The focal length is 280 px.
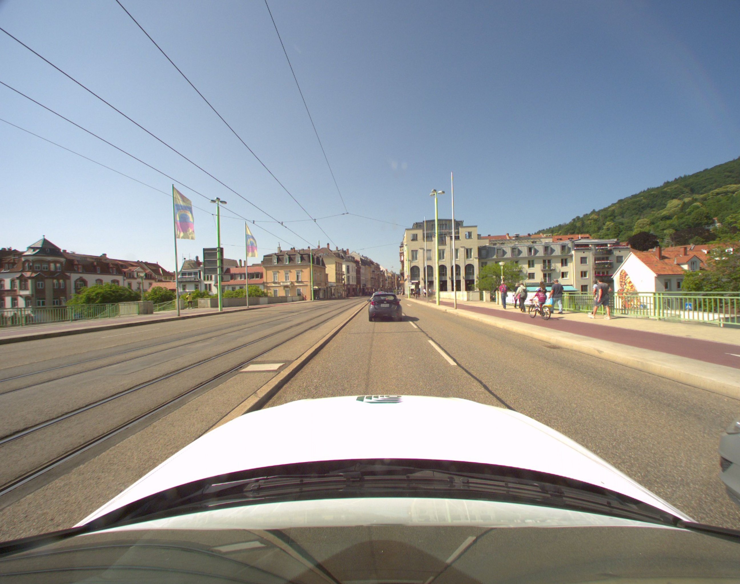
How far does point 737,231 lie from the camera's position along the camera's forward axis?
26246 millimetres

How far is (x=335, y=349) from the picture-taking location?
7491 mm

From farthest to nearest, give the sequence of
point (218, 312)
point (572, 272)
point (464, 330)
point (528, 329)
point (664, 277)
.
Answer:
point (572, 272)
point (664, 277)
point (218, 312)
point (464, 330)
point (528, 329)

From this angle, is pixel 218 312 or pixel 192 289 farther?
pixel 192 289

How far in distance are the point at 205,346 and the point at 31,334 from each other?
11.2 m

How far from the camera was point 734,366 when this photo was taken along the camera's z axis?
4531mm

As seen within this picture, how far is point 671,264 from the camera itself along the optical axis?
140 feet

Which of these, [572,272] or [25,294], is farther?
[25,294]

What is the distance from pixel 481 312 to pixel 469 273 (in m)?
44.6

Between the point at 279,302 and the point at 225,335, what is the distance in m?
41.4

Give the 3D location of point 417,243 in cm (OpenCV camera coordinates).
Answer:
(900, -978, 5877)

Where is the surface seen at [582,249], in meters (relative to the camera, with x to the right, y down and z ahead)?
(40.88, -8.04, 54.63)

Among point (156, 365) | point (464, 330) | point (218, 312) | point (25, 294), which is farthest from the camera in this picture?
point (25, 294)

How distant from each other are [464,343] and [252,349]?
5.89 m

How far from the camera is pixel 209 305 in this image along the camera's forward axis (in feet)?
105

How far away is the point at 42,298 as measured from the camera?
2427 inches

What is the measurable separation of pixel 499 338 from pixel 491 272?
1898 inches

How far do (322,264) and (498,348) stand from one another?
218 ft

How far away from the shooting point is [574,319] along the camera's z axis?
1138 centimetres

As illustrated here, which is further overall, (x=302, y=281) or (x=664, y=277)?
(x=302, y=281)

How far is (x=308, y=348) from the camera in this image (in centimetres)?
706

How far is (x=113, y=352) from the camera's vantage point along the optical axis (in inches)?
292

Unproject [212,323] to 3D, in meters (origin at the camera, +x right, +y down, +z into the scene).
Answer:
(-9.46, 1.91, 16.08)
